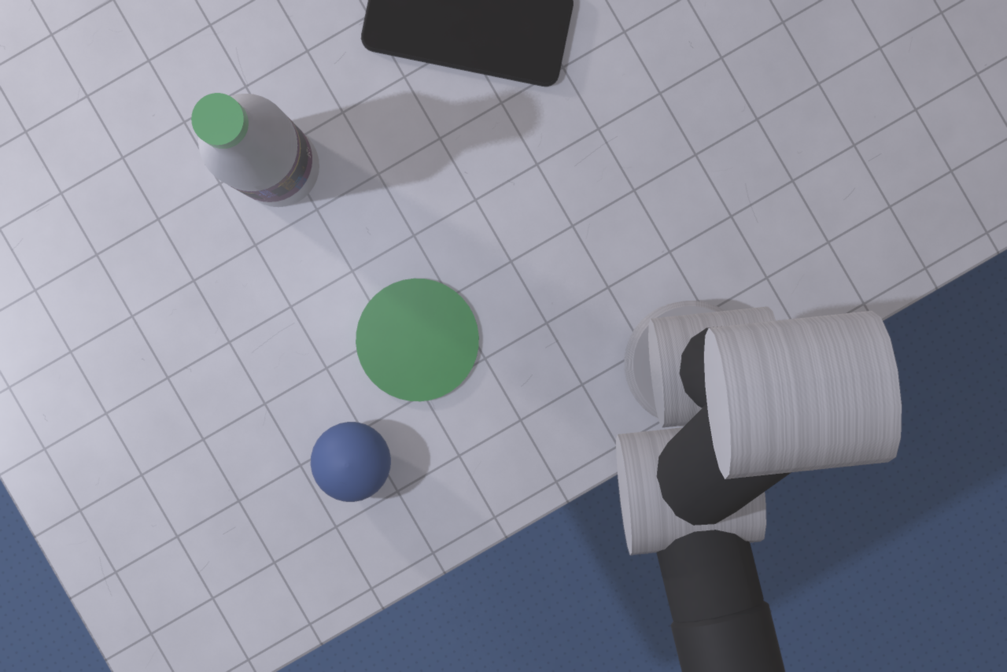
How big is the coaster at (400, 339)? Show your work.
Physical size ~ 8.9 cm
Opposite edges: (355, 339), (478, 339)
Size in pixels = 478 - 355 = 123 px
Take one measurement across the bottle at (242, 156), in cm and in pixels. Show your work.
Physical size ~ 5.8 cm
Opposite edges: (220, 180), (285, 114)
Size in pixels = sqrt((285 - 220)**2 + (180 - 114)**2) = 93 px
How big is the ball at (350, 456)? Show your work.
Physical size ~ 5.5 cm
Opposite edges: (350, 422), (350, 501)
Size in pixels = 501 - 422 = 79 px
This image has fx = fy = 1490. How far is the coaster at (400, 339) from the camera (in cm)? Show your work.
Distance from the camera = focal length * physical size / size in pixels = 1490 * 8.9 / 123 = 107.8 cm
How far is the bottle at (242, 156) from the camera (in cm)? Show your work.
Distance from the camera = focal length * physical size / size in pixels = 1490 * 5.8 / 93 = 92.9 cm
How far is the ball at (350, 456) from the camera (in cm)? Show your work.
Distance from the camera = focal length * physical size / size in pixels = 1490 * 5.5 / 79 = 103.7 cm
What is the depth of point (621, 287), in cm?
108.7
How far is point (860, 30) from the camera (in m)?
1.09
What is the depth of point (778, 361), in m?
0.65
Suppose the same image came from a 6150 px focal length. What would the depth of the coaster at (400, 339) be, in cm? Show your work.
Distance from the camera = focal length * physical size / size in pixels = 6150 * 8.9 / 123 = 445.0 cm
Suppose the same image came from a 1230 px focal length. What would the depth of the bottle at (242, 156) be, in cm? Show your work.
Distance from the camera = focal length * physical size / size in pixels = 1230 * 5.8 / 93 = 76.7 cm
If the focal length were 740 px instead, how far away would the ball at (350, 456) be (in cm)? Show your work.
Distance from the camera = focal length * physical size / size in pixels = 740 * 5.5 / 79 = 51.5 cm
